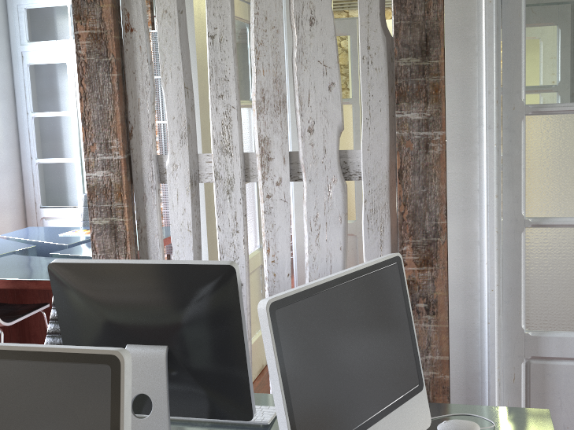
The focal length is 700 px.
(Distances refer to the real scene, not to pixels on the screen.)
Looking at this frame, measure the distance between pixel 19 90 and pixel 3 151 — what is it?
598 mm

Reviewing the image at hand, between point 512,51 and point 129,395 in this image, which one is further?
point 512,51

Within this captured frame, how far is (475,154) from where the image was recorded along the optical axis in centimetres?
249

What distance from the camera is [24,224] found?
6.74 meters

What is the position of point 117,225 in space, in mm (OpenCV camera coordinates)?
(-695, 41, 2897)

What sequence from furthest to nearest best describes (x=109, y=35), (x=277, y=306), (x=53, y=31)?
(x=53, y=31) → (x=109, y=35) → (x=277, y=306)

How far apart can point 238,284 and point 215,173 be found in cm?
124

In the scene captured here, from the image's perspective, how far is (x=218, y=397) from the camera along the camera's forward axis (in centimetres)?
171

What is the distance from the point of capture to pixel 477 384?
2621 mm

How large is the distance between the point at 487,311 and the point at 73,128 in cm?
490

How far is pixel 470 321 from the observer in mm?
2591

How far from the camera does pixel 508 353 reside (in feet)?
8.59

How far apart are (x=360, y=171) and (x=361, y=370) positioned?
131 cm

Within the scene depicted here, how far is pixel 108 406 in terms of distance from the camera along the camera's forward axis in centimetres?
105

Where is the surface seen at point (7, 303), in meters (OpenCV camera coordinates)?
(-1.84, 0.58, 4.68)

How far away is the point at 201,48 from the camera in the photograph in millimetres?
3074

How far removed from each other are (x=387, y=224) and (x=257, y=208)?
1.64 meters

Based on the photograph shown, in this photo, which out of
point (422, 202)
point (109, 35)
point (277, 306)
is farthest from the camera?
point (109, 35)

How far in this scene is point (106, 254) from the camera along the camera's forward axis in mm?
2933

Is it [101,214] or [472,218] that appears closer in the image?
[472,218]

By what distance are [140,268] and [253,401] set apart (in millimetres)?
426

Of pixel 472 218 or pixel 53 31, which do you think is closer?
pixel 472 218

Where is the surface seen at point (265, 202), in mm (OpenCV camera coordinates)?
(-84, -50, 2766)
